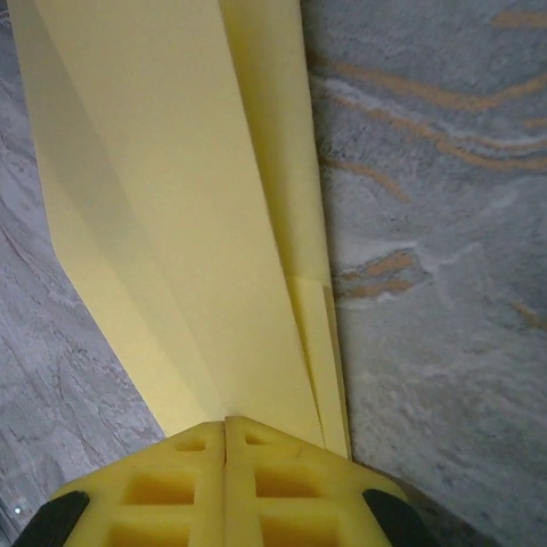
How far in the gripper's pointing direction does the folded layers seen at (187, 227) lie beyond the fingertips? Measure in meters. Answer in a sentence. In the pointing direction, the distance still to close between the jaws and the folded layers seen at (187, 227) is 0.012 m.
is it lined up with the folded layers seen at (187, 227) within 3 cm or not no
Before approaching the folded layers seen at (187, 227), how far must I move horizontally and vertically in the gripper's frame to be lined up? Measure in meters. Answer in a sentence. In the tool frame, pointing the fingers straight at the folded layers seen at (187, 227) calls for a shift of 0.008 m left and 0.043 m up.
